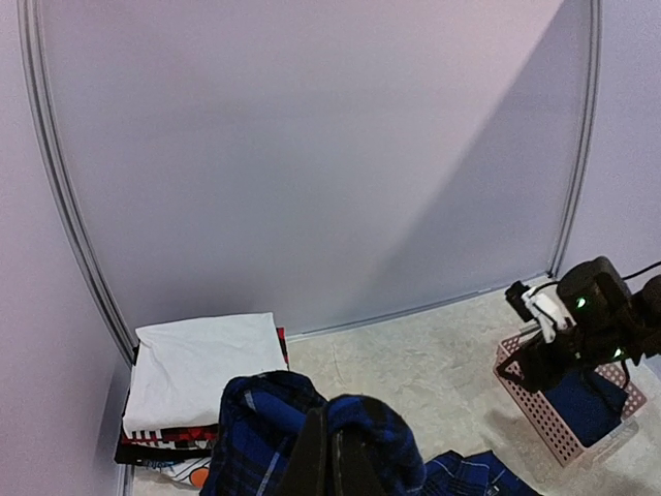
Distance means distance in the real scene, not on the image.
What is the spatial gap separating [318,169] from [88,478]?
67.7 cm

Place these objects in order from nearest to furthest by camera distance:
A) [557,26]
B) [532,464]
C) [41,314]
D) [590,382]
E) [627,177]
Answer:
[41,314] → [532,464] → [590,382] → [557,26] → [627,177]

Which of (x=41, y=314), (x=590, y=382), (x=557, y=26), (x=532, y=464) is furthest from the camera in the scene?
(x=557, y=26)

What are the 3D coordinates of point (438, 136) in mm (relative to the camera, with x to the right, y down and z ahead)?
(219, -210, 655)

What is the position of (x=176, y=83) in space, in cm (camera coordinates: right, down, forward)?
(-24.7, -25.9, 49.5)

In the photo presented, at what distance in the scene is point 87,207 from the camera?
545 mm

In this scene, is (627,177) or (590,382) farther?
(627,177)

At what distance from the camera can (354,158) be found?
2.089 feet

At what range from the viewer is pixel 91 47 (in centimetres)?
42.2

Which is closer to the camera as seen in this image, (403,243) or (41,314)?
(41,314)

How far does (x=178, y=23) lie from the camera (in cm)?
44.8

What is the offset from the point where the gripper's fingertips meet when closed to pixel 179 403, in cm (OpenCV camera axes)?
(-21.3, 17.7, 34.3)

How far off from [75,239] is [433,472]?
74.3 cm

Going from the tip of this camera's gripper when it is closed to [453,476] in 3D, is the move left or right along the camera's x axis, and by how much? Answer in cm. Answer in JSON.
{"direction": "right", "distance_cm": 19.4}

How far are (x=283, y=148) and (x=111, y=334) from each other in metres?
0.54

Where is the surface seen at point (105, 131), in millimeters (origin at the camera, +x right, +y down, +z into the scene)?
(-378, -188, 496)

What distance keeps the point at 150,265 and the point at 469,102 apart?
716 mm

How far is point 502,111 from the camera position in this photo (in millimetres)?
662

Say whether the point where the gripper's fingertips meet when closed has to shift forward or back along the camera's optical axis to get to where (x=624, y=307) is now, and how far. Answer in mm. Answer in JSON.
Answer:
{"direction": "forward", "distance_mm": 179}

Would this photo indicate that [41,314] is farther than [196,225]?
No

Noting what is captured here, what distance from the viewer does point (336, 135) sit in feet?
1.99

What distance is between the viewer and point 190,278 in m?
0.67

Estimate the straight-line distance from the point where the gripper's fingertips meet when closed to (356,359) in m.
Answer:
0.65

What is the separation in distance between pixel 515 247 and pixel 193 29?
0.90 metres

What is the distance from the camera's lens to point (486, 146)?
0.69 m

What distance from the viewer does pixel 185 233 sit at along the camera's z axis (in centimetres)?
62.2

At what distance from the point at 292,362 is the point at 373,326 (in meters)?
0.21
